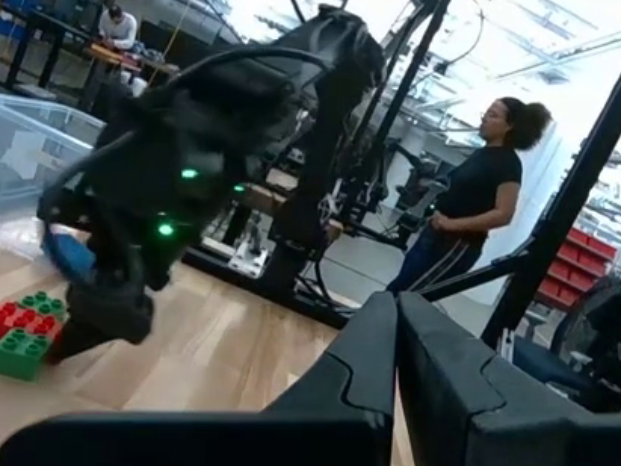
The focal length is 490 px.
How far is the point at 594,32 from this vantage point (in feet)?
14.035

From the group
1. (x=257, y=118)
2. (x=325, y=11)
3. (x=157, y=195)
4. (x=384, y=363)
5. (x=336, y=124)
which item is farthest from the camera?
(x=336, y=124)

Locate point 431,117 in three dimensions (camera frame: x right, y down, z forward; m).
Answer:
(1.191, -1.135, 4.721)

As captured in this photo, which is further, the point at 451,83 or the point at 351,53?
the point at 451,83

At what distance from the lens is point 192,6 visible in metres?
4.557

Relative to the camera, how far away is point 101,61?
4395mm

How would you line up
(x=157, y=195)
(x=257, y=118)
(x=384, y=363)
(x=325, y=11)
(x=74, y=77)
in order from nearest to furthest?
(x=384, y=363), (x=157, y=195), (x=257, y=118), (x=325, y=11), (x=74, y=77)

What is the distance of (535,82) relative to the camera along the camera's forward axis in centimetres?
456.0

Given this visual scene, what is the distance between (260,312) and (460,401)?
2.193ft

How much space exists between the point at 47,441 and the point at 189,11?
5.071m

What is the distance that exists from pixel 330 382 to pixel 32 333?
423mm

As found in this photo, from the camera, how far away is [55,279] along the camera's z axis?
0.552m

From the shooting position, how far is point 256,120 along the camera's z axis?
0.365m

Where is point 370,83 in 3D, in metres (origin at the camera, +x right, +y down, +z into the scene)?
(0.074, -0.179, 0.585)

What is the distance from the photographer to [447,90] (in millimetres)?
4658

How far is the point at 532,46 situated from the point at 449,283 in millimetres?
4566

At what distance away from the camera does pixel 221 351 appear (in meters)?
0.556

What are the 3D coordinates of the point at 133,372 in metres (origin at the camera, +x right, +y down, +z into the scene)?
(-0.158, 0.126, 0.456)

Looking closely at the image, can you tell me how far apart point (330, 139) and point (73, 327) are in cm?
39.3

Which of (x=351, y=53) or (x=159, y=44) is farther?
(x=159, y=44)

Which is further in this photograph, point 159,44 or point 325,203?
point 159,44

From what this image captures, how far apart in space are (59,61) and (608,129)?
477.6cm

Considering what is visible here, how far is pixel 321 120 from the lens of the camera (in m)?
0.648
